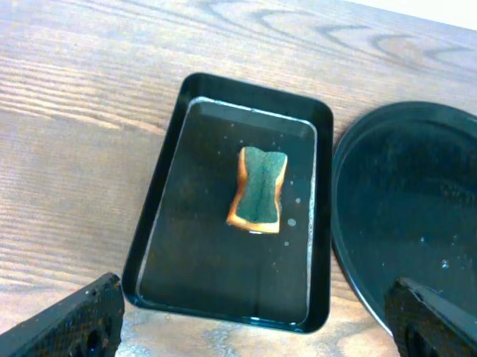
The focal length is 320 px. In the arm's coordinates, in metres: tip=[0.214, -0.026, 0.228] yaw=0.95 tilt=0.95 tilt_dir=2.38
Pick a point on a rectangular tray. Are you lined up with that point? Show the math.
Rectangular tray: at (210, 271)
Where the gripper would land if it went straight down: (202, 328)
Gap right in the picture ≈ 0.003 m
Gap up in the picture ≈ 0.053 m
Picture right, in the arm's axes = (cos(yaw), sin(yaw)) = (cos(0.95), sin(0.95)) = (0.582, 0.813)
Picture up, in the arm's axes = (-sin(yaw), cos(yaw)) = (-0.813, 0.582)
Move = gap right × picture right + gap up × picture up = 0.003 × (0.582, 0.813) + 0.053 × (-0.813, 0.582) = (-0.041, 0.033) m
Target = tip + move = (0.214, -0.026) + (-0.041, 0.033) = (0.173, 0.007) m
Length of the move = √((-0.041)² + 0.033²) = 0.053 m
Lined up (within 0.02 m)? 0.053 ≥ 0.02, so no
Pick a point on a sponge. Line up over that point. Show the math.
Sponge: at (254, 211)
Where the gripper would land if it went straight down: (202, 328)
Gap right in the picture ≈ 0.042 m
Gap up in the picture ≈ 0.110 m
Picture right, in the arm's axes = (cos(yaw), sin(yaw)) = (cos(0.95), sin(0.95)) = (0.582, 0.813)
Picture up, in the arm's axes = (-sin(yaw), cos(yaw)) = (-0.813, 0.582)
Move = gap right × picture right + gap up × picture up = 0.042 × (0.582, 0.813) + 0.110 × (-0.813, 0.582) = (-0.065, 0.098) m
Target = tip + move = (0.214, -0.026) + (-0.065, 0.098) = (0.149, 0.072) m
Length of the move = √((-0.065)² + 0.098²) = 0.118 m
Lined up already (within 0.02 m)? 0.118 ≥ 0.02, so no
